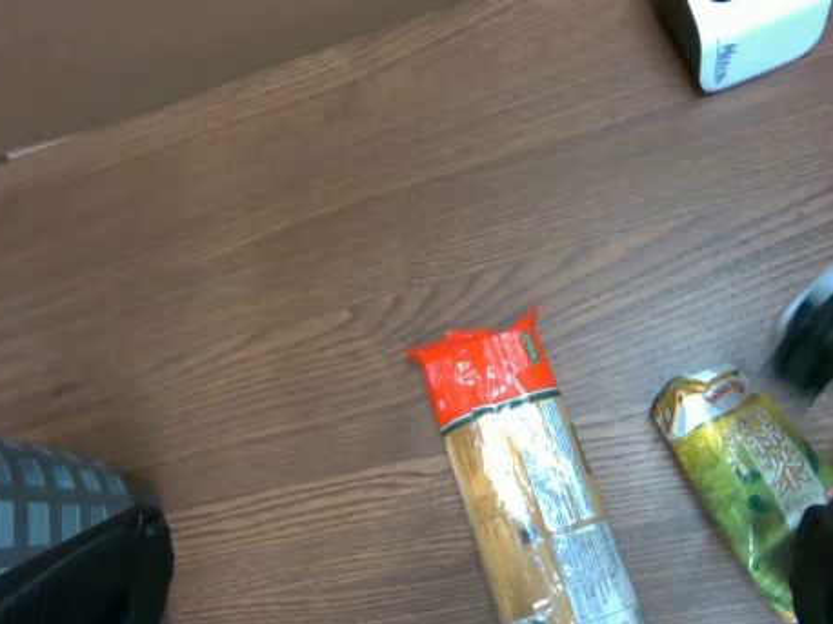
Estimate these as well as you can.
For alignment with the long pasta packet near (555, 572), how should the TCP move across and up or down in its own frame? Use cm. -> right: 4.8, then down: 19.9
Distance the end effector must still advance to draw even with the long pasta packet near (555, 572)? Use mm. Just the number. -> 169
